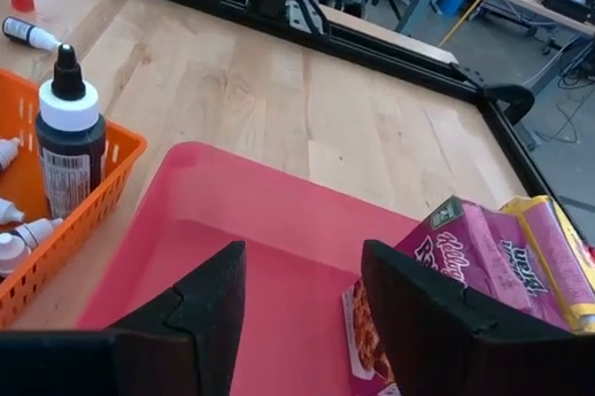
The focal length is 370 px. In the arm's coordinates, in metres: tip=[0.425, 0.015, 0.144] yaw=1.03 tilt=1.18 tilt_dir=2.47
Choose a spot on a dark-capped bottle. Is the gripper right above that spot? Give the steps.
Dark-capped bottle: at (70, 138)
Going straight down, the gripper lands: below the image
Offset right in the image ≈ -0.100 m
Offset up in the image ≈ 0.091 m
Image right, in the arm's axes = (cos(yaw), sin(yaw)) = (cos(1.03), sin(1.03)) = (0.515, 0.857)
Image up, in the arm's axes = (-sin(yaw), cos(yaw)) = (-0.857, 0.515)
Move = offset right × image right + offset up × image up = -0.100 × (0.515, 0.857) + 0.091 × (-0.857, 0.515) = (-0.129, -0.039) m
Target = tip + move = (0.425, 0.015) + (-0.129, -0.039) = (0.296, -0.024) m
Length of the move = √((-0.129)² + (-0.039)²) = 0.135 m
Lined up (within 0.02 m)? 0.135 ≥ 0.02, so no
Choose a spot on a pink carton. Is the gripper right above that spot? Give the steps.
Pink carton: at (495, 264)
Going straight down, the gripper lands: below the image
Offset right in the image ≈ 0.103 m
Offset up in the image ≈ 0.032 m
Image right, in the arm's axes = (cos(yaw), sin(yaw)) = (cos(1.03), sin(1.03)) = (0.515, 0.857)
Image up, in the arm's axes = (-sin(yaw), cos(yaw)) = (-0.857, 0.515)
Move = offset right × image right + offset up × image up = 0.103 × (0.515, 0.857) + 0.032 × (-0.857, 0.515) = (0.026, 0.105) m
Target = tip + move = (0.425, 0.015) + (0.026, 0.105) = (0.451, 0.120) m
Length of the move = √(0.026² + 0.105²) = 0.108 m
Lined up (within 0.02 m)? 0.108 ≥ 0.02, so no
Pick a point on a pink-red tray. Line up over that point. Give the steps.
Pink-red tray: at (241, 223)
Going straight down, the gripper lands: below the image
Offset right in the image ≈ 0.007 m
Offset up in the image ≈ 0.119 m
Image right, in the arm's axes = (cos(yaw), sin(yaw)) = (cos(1.03), sin(1.03)) = (0.515, 0.857)
Image up, in the arm's axes = (-sin(yaw), cos(yaw)) = (-0.857, 0.515)
Move = offset right × image right + offset up × image up = 0.007 × (0.515, 0.857) + 0.119 × (-0.857, 0.515) = (-0.098, 0.067) m
Target = tip + move = (0.425, 0.015) + (-0.098, 0.067) = (0.327, 0.082) m
Length of the move = √((-0.098)² + 0.067²) = 0.119 m
Lined up before moving (within 0.02 m)? 0.119 ≥ 0.02, so no
